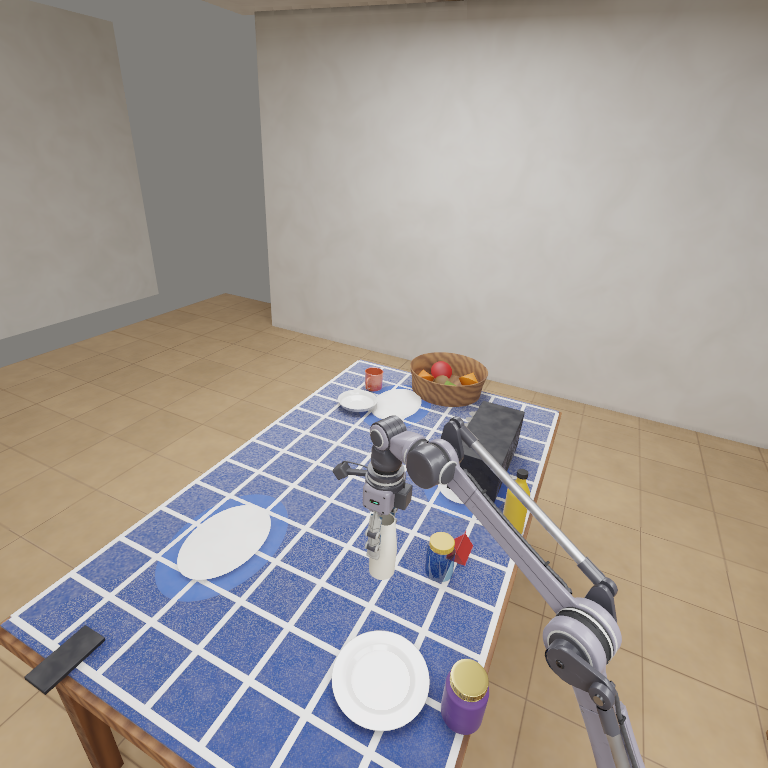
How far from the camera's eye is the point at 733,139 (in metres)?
2.822

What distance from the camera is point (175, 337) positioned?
15.082 feet

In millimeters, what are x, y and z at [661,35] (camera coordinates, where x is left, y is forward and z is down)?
(-1653, 2779, -2076)

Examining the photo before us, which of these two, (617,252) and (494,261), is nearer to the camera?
(617,252)

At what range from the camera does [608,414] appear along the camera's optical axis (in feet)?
12.238

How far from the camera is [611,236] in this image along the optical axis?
330.4cm

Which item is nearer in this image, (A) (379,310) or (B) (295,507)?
(B) (295,507)

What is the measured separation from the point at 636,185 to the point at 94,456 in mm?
3919

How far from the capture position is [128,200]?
5.104 metres

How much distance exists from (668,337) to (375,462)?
3.386 metres

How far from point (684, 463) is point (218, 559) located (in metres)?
3.139

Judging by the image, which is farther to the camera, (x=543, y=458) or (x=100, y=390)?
(x=100, y=390)

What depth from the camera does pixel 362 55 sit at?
3550 millimetres

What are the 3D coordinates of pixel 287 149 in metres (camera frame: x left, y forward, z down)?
(0.854, 4.129, -2.075)

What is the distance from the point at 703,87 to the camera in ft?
9.150

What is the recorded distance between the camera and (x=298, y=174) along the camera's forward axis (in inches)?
164.49

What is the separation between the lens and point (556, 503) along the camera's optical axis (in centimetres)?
275.1

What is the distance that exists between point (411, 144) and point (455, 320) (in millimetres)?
1445

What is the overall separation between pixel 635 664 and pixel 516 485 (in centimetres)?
181.0

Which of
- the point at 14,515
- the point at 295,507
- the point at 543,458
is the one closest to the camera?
the point at 295,507

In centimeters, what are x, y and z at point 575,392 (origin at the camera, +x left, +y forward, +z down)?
(-158.5, 386.2, 7.0)

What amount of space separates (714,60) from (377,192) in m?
2.336

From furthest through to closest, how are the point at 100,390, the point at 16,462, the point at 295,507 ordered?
the point at 100,390 > the point at 16,462 > the point at 295,507
